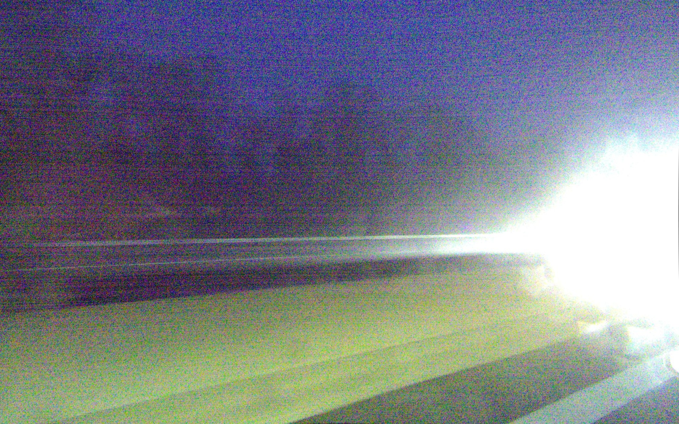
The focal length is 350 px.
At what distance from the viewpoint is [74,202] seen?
97.7 ft

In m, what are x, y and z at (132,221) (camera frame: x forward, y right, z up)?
(30.12, -18.17, -0.55)

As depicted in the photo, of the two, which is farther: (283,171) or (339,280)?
(283,171)

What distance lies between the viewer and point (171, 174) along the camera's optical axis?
107ft

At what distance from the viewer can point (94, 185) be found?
30964mm

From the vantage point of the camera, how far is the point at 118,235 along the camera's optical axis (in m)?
28.2

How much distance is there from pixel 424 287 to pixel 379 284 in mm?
547

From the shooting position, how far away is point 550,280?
15.4ft

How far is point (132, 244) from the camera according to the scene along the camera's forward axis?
2504 centimetres

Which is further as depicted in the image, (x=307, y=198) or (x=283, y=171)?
(x=283, y=171)

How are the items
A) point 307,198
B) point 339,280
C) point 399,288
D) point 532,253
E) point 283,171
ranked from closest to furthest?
point 399,288
point 339,280
point 532,253
point 307,198
point 283,171

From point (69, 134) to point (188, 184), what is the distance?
9.04 meters

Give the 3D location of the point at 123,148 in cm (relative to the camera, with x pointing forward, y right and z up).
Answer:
(4221, -2643, 772)

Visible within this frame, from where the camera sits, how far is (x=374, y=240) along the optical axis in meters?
37.0

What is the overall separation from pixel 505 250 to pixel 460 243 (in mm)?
1631

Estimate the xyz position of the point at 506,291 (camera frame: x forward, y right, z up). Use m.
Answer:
(4.16, 1.96, -0.88)

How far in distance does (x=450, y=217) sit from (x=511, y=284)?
51.8 m

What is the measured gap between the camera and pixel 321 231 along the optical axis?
38.2 meters

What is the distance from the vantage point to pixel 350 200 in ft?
148

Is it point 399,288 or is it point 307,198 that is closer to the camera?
point 399,288

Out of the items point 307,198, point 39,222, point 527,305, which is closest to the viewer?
point 527,305

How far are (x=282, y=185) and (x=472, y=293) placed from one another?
2041 inches

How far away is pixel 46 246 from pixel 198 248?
924 centimetres
